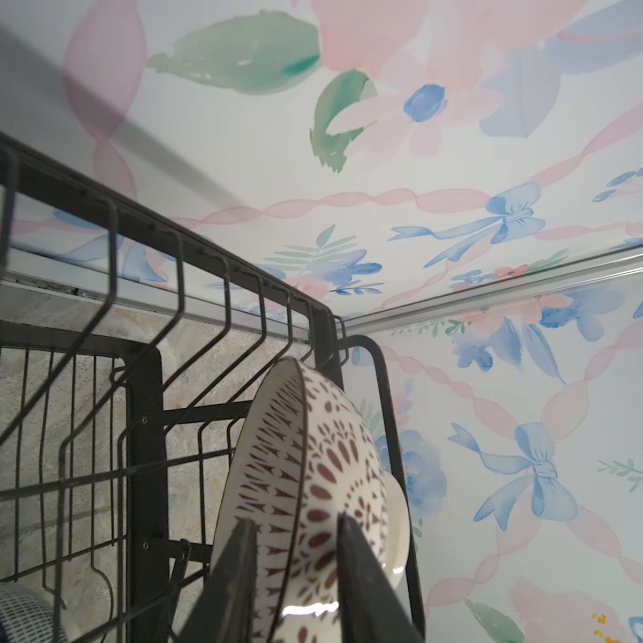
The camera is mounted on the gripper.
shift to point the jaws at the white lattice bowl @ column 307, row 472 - right: 0.2 cm, up: 1.3 cm
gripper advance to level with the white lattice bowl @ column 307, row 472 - 0.6 cm
